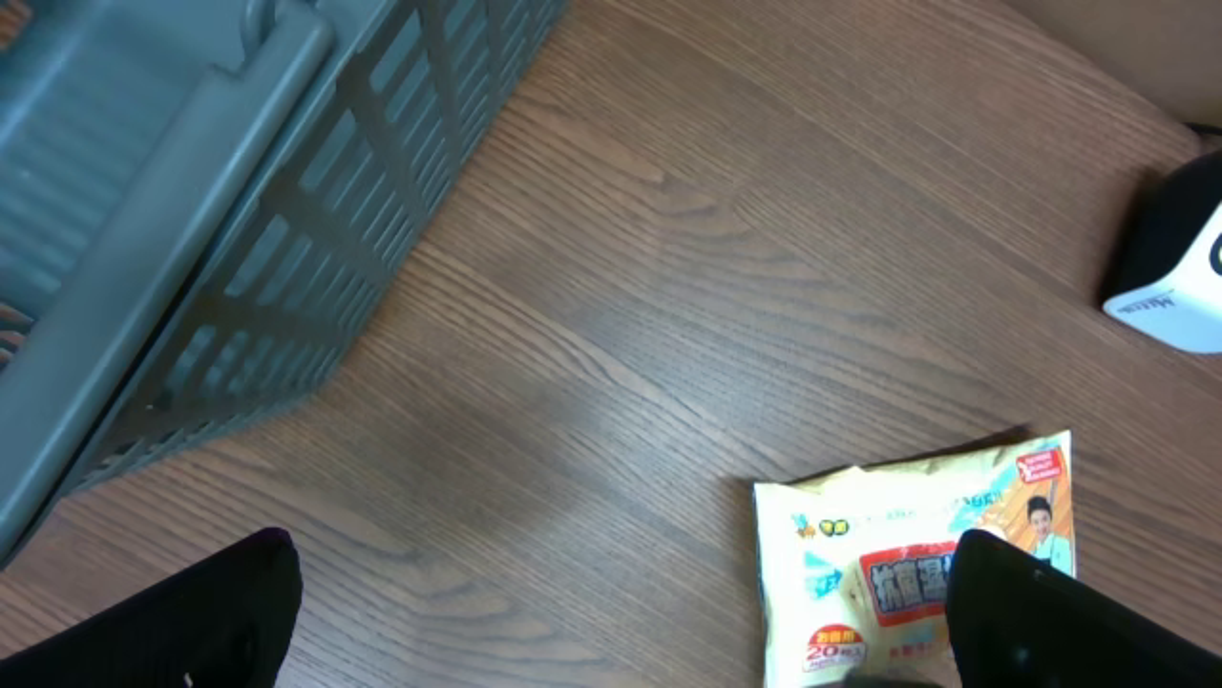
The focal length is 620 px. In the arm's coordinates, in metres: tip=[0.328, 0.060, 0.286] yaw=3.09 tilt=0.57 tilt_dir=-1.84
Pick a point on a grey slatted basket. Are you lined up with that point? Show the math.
Grey slatted basket: pixel (201, 304)
Going straight down, the gripper lands at: (542, 448)
Offset right in the image ≈ -0.094 m
Offset up in the image ≈ 0.048 m
Image right, in the arm's axes = (cos(yaw), sin(yaw)) = (cos(3.09), sin(3.09)) = (-0.999, 0.052)
Image up, in the arm's axes = (-sin(yaw), cos(yaw)) = (-0.052, -0.999)
Move = offset right × image right + offset up × image up = -0.094 × (-0.999, 0.052) + 0.048 × (-0.052, -0.999) = (0.091, -0.053) m
New position = tip + move = (0.328, 0.060) + (0.091, -0.053) = (0.419, 0.007) m
Length of the move = √(0.091² + (-0.053)²) = 0.105 m
Lined up (within 0.02 m)? 0.105 ≥ 0.02, so no
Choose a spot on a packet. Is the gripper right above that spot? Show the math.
Packet: pixel (863, 526)
Going straight down, the gripper lands at: (542, 448)
Offset right in the image ≈ 0.206 m
Offset up in the image ≈ -0.048 m
Image right, in the arm's axes = (cos(yaw), sin(yaw)) = (cos(3.09), sin(3.09)) = (-0.999, 0.052)
Image up, in the arm's axes = (-sin(yaw), cos(yaw)) = (-0.052, -0.999)
Move = offset right × image right + offset up × image up = 0.206 × (-0.999, 0.052) + (-0.048) × (-0.052, -0.999) = (-0.203, 0.059) m
New position = tip + move = (0.328, 0.060) + (-0.203, 0.059) = (0.125, 0.119) m
Length of the move = √((-0.203)² + 0.059²) = 0.211 m
Lined up (within 0.02 m)? 0.211 ≥ 0.02, so no
